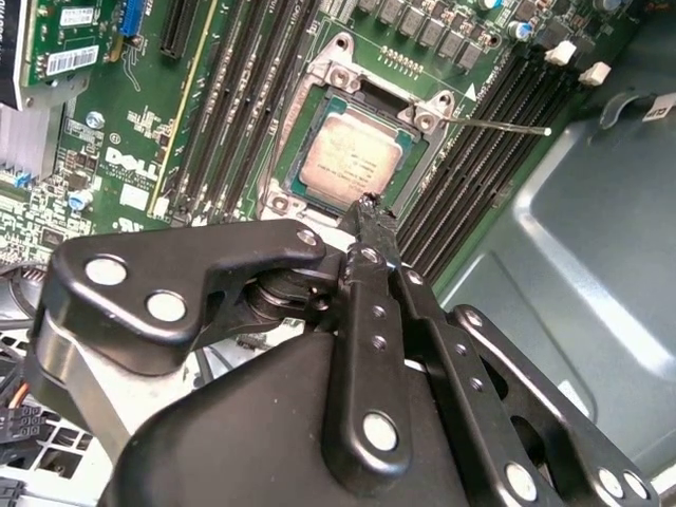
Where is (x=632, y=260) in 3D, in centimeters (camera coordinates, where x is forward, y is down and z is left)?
(15.6, 0.3, -11.2)

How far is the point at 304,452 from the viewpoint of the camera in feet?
0.20

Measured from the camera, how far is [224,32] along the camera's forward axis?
0.18 m

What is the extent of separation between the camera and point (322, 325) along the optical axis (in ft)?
0.36

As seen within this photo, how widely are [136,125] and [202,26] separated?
5.8 cm

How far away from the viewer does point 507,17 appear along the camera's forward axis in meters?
0.18

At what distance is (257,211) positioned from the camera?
228 millimetres

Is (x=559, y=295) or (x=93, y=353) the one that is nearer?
(x=93, y=353)

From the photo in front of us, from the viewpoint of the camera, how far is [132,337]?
0.06m

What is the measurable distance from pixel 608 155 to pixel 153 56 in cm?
21.1

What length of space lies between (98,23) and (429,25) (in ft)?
0.43

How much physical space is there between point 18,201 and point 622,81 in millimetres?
307

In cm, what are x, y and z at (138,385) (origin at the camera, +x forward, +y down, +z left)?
(6.6, 2.1, 3.2)

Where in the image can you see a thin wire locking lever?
[496, 125]

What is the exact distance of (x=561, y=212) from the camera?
200 mm

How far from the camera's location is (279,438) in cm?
6.1

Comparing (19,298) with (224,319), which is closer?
(224,319)

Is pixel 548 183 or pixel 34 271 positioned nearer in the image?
pixel 548 183
